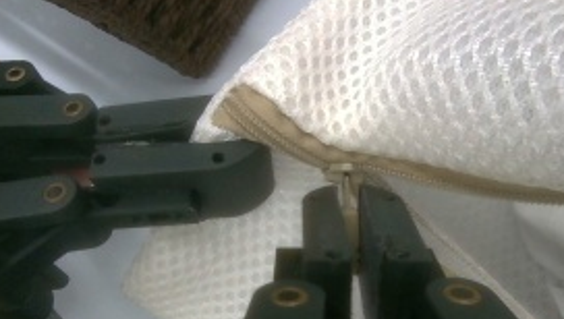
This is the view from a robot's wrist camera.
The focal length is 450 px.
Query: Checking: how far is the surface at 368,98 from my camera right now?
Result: 85 mm
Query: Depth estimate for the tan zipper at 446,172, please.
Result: 84 mm
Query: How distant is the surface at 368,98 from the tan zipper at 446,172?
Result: 21 mm
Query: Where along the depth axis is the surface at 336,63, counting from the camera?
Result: 87 mm
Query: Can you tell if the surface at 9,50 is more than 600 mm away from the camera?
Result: no
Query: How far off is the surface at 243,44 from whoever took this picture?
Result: 230 mm
